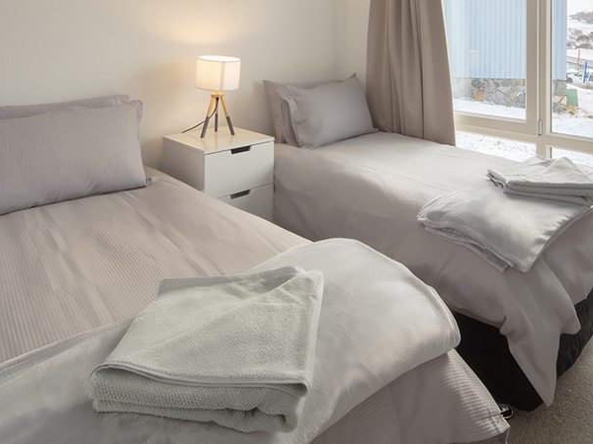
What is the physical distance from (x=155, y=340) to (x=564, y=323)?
131 cm

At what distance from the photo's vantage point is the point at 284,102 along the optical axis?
307 cm

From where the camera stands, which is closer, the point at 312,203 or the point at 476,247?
the point at 476,247

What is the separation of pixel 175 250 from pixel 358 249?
0.58m

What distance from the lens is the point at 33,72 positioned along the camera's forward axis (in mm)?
2443

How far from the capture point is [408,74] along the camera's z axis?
312 cm

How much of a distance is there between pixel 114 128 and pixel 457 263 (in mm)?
1470

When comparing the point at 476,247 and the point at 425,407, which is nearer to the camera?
the point at 425,407

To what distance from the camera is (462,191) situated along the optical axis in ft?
6.69

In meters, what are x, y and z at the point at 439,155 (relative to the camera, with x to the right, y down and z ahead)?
(0.72, -0.34, 2.71)

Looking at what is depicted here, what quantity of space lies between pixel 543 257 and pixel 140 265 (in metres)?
1.27

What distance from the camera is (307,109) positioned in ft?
9.88

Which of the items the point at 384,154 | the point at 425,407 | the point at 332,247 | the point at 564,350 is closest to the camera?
the point at 425,407

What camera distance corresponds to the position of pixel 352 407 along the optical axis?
3.41 feet

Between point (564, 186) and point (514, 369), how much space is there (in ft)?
2.22

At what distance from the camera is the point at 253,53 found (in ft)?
10.4

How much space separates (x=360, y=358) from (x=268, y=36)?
2.54m

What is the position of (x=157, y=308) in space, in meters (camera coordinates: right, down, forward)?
(-0.29, 0.18, 1.17)

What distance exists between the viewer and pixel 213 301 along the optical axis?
1.19 meters

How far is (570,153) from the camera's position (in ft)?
8.79

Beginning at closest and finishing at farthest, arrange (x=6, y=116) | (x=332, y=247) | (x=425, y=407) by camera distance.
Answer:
(x=425, y=407) → (x=332, y=247) → (x=6, y=116)

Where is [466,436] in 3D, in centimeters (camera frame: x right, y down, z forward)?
(38, 48, 119)

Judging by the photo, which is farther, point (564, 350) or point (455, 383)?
point (564, 350)
